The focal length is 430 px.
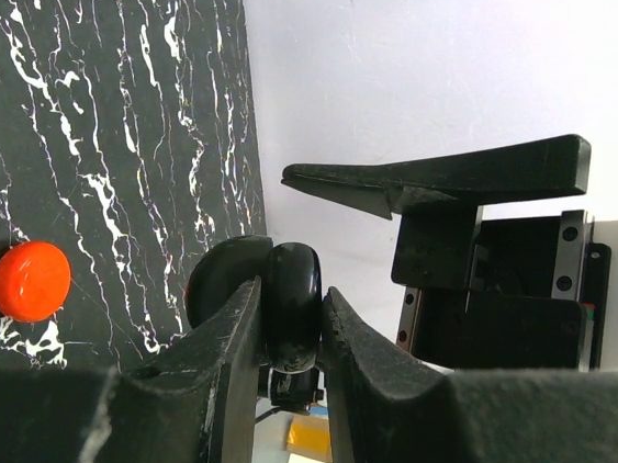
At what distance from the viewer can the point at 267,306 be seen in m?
0.14

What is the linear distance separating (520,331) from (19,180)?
28.6 centimetres

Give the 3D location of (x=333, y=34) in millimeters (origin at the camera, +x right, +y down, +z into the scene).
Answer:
(37, -300, 656)

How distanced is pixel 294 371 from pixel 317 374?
0.47 metres

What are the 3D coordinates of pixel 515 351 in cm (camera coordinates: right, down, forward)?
(8.2, 4.8, 17.2)

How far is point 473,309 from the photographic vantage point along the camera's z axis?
0.627 ft

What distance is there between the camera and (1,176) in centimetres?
24.6

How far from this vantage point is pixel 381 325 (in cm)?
90.7

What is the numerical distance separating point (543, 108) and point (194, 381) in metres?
0.71

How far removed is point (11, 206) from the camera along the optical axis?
0.831 feet

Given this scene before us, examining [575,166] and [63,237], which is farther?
[63,237]

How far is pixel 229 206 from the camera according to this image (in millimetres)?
611

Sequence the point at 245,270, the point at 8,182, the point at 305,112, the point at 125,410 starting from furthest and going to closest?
the point at 305,112 > the point at 8,182 > the point at 245,270 > the point at 125,410

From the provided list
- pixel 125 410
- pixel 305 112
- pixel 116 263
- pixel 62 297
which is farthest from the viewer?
pixel 305 112

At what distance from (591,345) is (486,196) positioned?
2.66 inches

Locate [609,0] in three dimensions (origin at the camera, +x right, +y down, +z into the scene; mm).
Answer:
(395, -303, 573)

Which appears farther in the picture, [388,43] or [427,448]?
[388,43]

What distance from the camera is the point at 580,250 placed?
168 mm

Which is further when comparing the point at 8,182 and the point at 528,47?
the point at 528,47

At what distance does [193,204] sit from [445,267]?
35.3 centimetres

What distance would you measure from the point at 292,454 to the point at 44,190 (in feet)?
3.17

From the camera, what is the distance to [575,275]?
167 mm

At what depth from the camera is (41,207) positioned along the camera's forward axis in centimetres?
27.5
